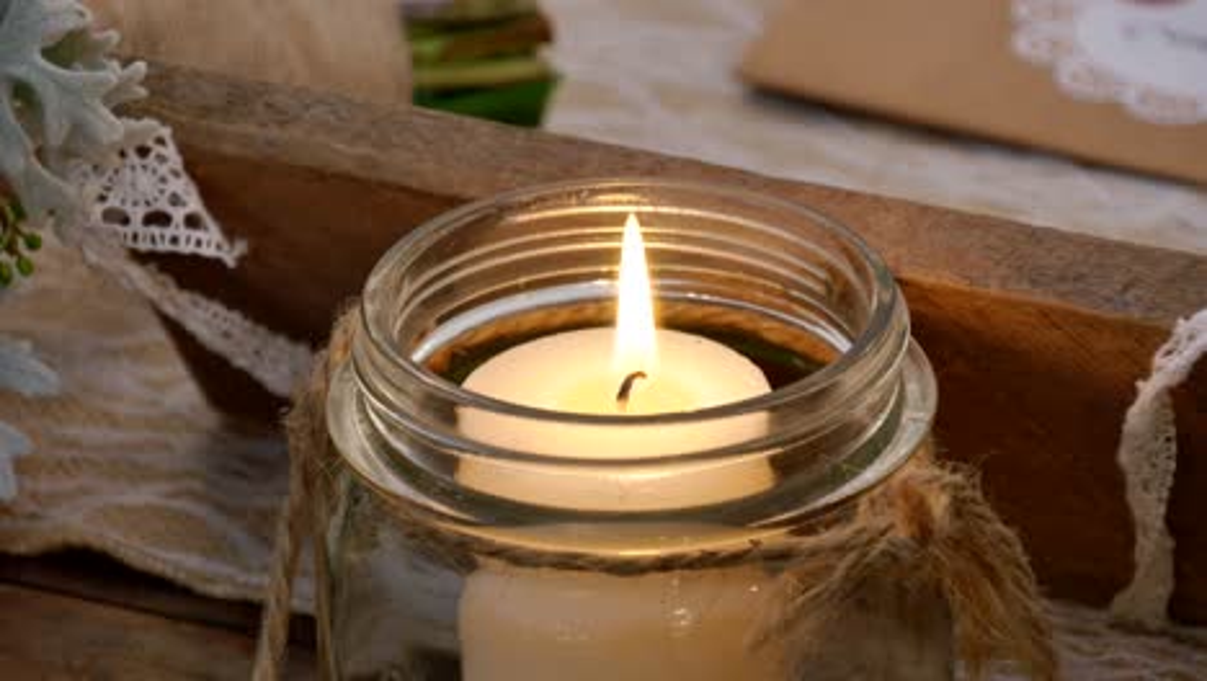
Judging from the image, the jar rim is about 80 millimetres long.
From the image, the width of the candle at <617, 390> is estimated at 48 millimetres.
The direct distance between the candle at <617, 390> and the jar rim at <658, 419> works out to 45 millimetres.
